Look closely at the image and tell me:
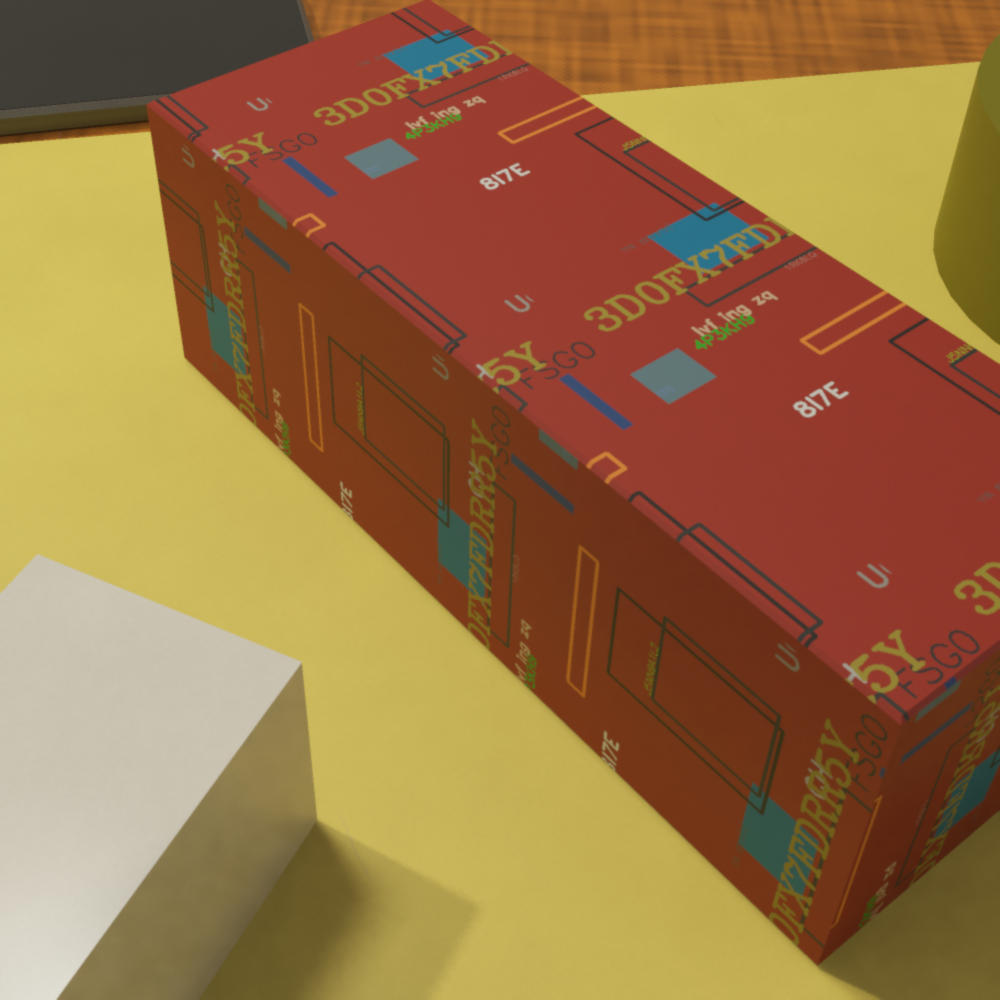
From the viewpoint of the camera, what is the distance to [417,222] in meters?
0.30

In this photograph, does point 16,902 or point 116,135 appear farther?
point 116,135

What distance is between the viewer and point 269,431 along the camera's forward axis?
353mm

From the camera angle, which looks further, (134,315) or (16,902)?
(134,315)

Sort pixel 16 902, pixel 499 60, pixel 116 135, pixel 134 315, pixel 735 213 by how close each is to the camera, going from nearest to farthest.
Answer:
pixel 16 902 → pixel 735 213 → pixel 499 60 → pixel 134 315 → pixel 116 135

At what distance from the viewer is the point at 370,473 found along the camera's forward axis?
0.32 metres

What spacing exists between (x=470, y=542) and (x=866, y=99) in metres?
0.24

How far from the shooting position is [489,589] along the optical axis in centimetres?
30.1

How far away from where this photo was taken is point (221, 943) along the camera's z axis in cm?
26.2

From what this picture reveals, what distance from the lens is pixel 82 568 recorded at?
0.33 meters

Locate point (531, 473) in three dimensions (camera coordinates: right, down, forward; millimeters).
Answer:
(5, -5, 269)

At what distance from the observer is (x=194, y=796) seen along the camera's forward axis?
23.5 cm

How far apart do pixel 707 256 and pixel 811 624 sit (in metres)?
0.09

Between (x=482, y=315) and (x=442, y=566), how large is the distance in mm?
58

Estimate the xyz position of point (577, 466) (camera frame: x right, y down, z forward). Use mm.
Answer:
(13, -5, 256)

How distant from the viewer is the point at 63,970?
0.706 feet

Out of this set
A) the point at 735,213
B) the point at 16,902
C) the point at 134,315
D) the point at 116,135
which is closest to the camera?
the point at 16,902

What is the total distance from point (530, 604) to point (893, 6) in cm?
30.4

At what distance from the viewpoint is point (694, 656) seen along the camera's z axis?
25.4cm

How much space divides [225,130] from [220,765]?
14.0cm

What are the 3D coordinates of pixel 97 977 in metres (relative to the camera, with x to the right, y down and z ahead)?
(-0.057, 0.067, 0.222)

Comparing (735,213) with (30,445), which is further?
(30,445)

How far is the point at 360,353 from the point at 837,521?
0.10 m
